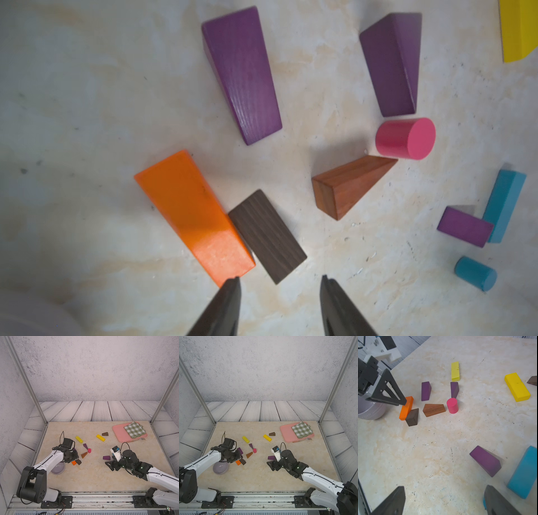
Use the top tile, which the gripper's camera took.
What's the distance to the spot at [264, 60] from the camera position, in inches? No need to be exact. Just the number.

4

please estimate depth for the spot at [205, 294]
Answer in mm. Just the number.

144

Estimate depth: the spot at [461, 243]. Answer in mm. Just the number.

247

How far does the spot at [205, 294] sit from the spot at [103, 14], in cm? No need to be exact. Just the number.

17

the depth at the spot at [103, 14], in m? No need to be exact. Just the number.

0.09

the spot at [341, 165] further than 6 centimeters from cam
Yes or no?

Yes.

